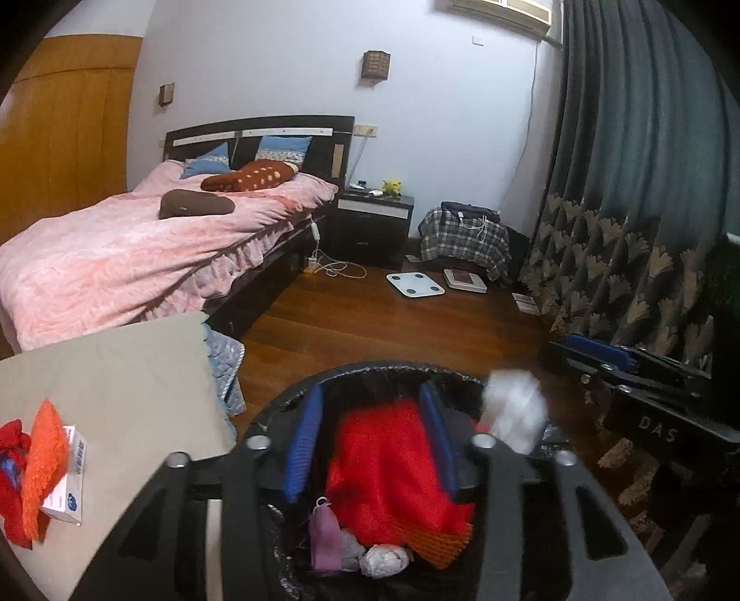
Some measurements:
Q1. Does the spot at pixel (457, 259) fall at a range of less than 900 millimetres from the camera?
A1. Nope

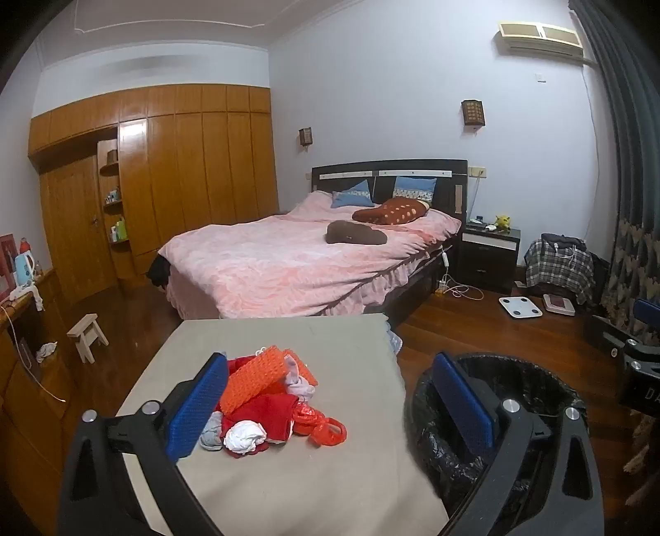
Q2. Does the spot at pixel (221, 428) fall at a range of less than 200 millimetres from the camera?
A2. Nope

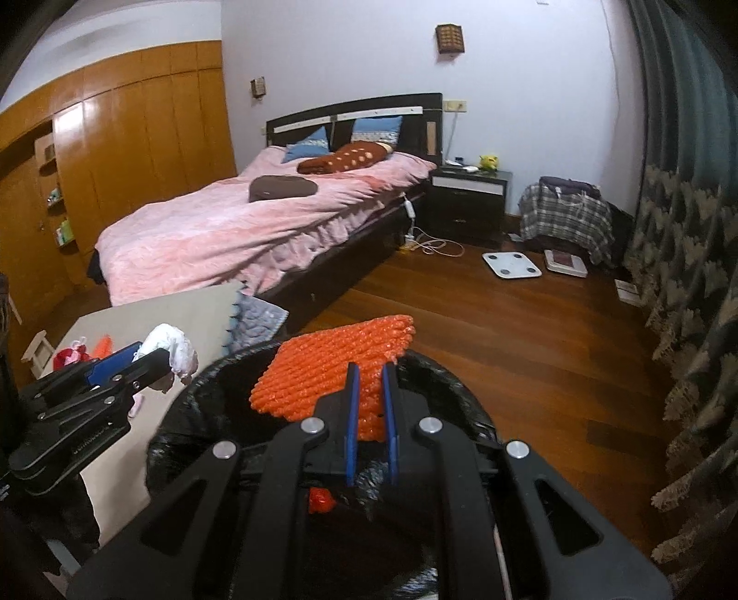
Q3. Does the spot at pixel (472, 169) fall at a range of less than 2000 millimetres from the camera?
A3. Yep

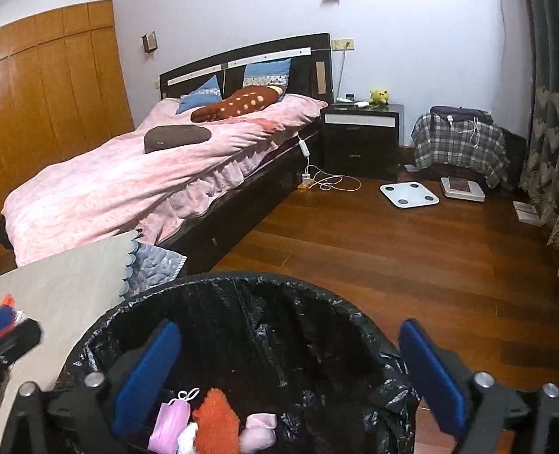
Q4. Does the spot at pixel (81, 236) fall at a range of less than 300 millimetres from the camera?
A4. Nope

